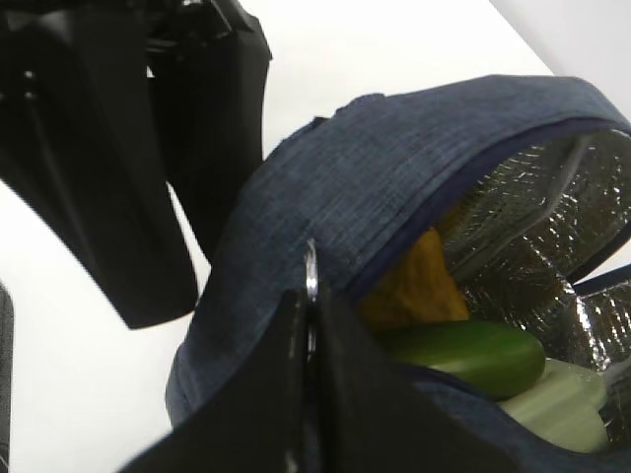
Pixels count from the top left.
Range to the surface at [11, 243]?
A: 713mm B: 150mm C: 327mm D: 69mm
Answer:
C: 327mm
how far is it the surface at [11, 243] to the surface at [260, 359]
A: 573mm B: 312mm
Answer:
B: 312mm
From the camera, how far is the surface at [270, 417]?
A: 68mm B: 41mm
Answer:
A: 68mm
